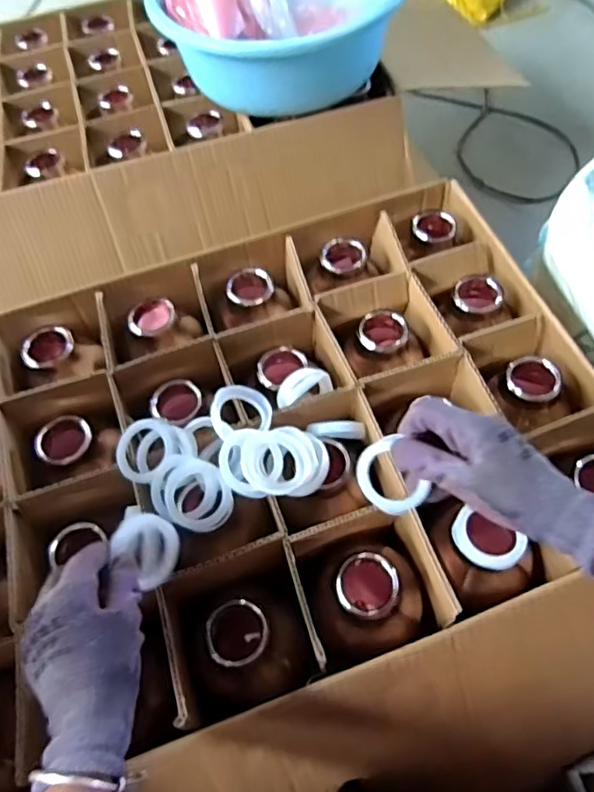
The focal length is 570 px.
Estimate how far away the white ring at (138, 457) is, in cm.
52.3
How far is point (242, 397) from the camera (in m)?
0.532
